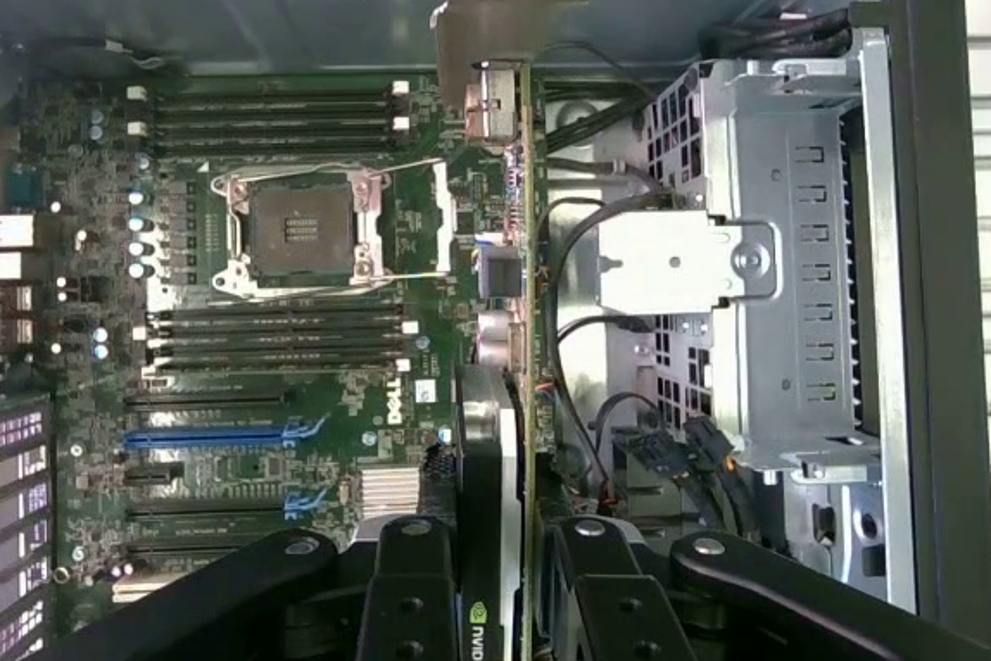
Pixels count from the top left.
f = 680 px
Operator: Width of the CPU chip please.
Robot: The CPU chip is roughly 59 millimetres across.
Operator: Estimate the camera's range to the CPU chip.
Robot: The distance between the lens and the CPU chip is 390 millimetres.
